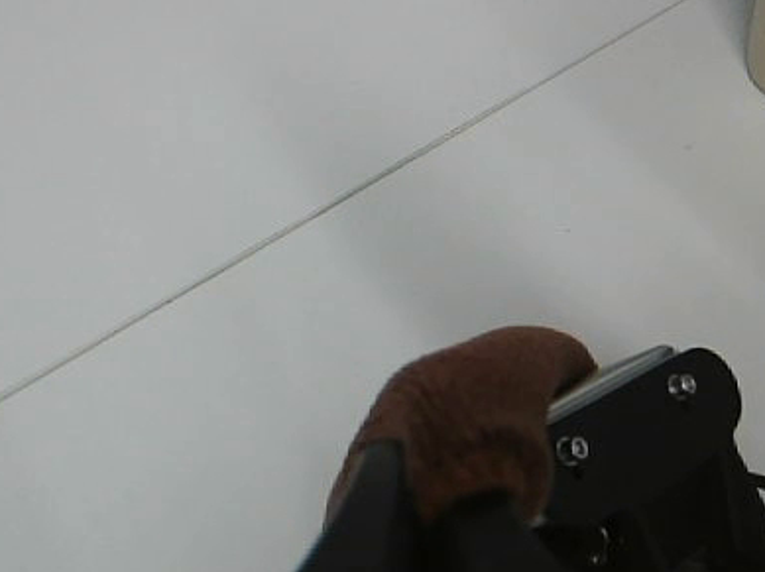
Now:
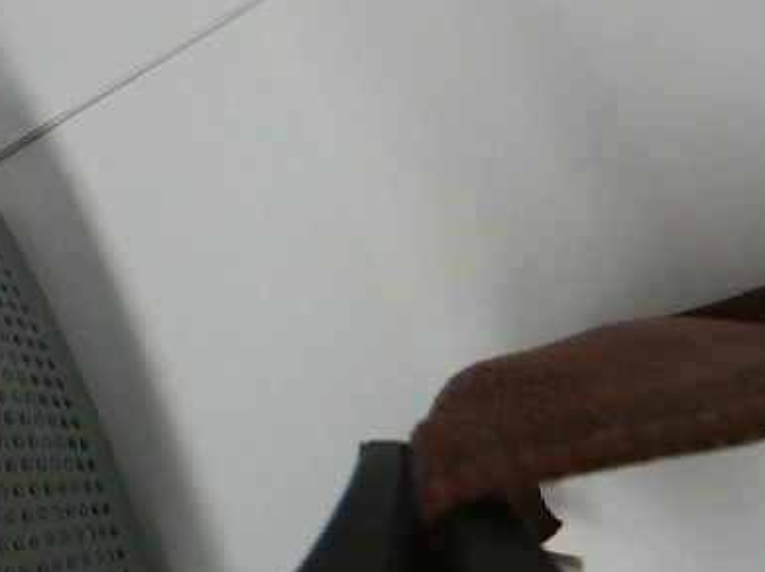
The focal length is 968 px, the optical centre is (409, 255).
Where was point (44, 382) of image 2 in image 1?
out of view
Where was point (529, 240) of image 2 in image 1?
out of view
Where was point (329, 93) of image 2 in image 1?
[70, 487]
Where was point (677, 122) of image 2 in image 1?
hidden
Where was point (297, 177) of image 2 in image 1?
out of view
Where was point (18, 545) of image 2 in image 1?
out of view
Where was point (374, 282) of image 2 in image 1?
out of view
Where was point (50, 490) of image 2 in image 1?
out of view
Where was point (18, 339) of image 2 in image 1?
out of view
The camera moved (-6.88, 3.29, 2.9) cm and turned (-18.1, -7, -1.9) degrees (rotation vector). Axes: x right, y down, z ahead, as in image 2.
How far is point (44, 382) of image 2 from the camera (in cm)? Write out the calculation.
Same point in image 1: out of view, so can't triangulate
Estimated depth ≈ 44.1 cm
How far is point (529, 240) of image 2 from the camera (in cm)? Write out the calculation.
Same point in image 1: out of view, so can't triangulate
Estimated depth ≈ 45.4 cm
